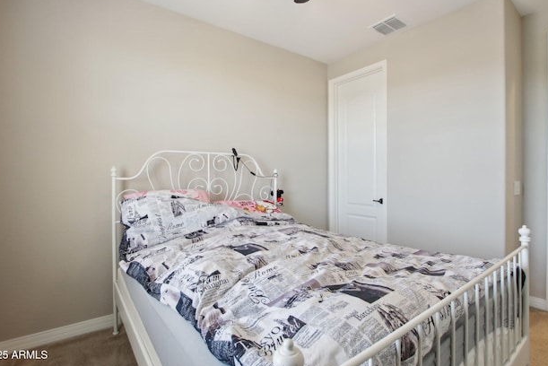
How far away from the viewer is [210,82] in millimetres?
2505

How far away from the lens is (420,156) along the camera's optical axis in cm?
261

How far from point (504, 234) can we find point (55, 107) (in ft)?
11.1

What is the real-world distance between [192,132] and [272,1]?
125 centimetres

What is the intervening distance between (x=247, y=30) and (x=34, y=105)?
1.83 m

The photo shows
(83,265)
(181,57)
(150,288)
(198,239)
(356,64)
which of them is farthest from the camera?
(356,64)

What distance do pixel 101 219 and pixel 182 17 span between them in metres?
1.79

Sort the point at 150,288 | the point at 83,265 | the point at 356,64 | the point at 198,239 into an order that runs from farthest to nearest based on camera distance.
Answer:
1. the point at 356,64
2. the point at 83,265
3. the point at 198,239
4. the point at 150,288

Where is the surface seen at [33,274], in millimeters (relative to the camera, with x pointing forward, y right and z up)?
(1798, -1586, -606)

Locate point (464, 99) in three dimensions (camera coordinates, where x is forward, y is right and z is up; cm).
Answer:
(234, 160, 71)

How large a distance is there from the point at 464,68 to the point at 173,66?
8.03 feet

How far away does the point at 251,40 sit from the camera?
2.78 m

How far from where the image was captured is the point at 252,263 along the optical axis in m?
1.19

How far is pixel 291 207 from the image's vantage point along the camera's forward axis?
3088mm

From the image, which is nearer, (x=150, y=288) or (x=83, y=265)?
(x=150, y=288)

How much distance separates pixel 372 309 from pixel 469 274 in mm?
653

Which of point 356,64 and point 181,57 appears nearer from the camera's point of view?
point 181,57

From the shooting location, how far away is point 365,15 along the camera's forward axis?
2.42 m

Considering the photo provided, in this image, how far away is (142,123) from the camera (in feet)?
7.09

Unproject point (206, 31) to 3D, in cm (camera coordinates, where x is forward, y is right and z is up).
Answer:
(249, -61, 138)

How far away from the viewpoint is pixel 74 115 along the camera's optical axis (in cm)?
190

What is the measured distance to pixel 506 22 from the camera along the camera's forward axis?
216 centimetres
